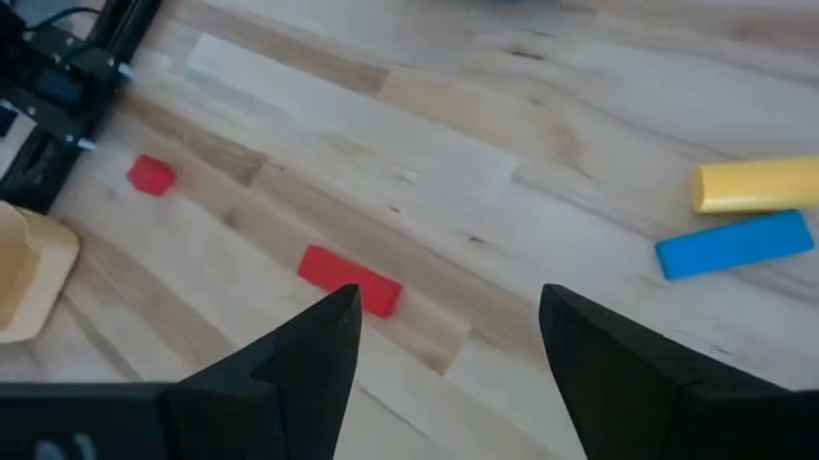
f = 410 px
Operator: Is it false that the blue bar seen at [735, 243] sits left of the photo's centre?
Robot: yes
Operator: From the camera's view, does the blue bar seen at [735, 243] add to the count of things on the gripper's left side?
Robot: no
